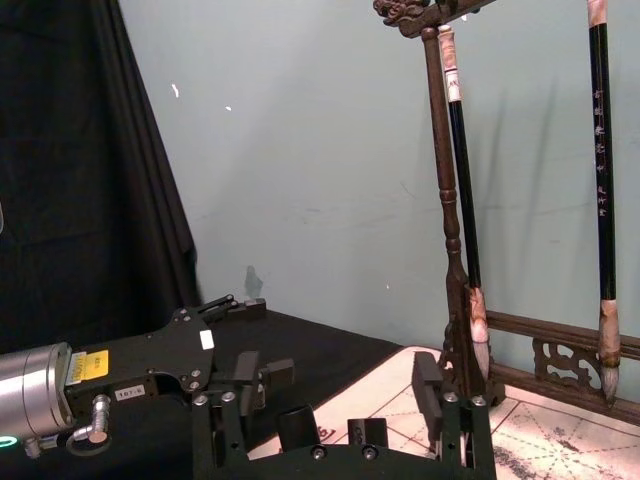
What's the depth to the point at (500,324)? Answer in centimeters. 29.5 cm.
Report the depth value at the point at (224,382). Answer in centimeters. 25.9 cm.
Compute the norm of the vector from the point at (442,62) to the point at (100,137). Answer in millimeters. 770 mm.
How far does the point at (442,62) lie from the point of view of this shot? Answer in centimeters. 26.8 cm.
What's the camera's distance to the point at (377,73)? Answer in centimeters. 44.5 cm.
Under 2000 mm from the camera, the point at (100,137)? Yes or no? Yes.
